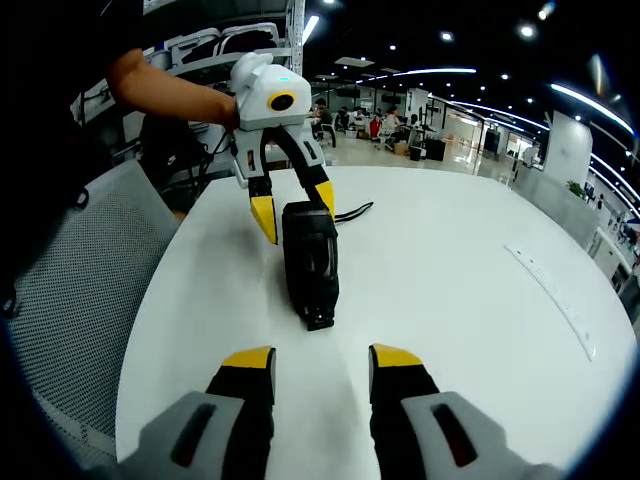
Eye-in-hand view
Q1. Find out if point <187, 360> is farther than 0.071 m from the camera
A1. Yep

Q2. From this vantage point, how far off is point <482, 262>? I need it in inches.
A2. Close to 9.9 in.

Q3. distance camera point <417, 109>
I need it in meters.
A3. I'd estimate 4.361 m.

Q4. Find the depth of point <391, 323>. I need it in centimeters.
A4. I'd say 18.2 cm.

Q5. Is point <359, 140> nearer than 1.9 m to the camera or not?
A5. Nope

